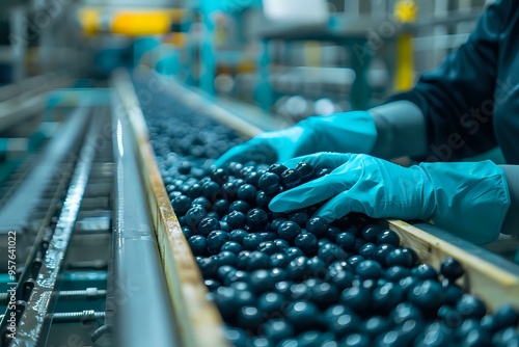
Guess how far the point at x=96, y=250 is from the lens. Measure in millimeters.
Answer:
It's about 1160 millimetres away.
Guess how far the point at x=453, y=95 is from the lens. Measure in millimeters.
Answer:
It's about 1004 millimetres away.
Guess how far the blue rubber glove at x=406, y=192 is from the lens. Measure in millimeters.
Answer:
It's about 799 millimetres away.
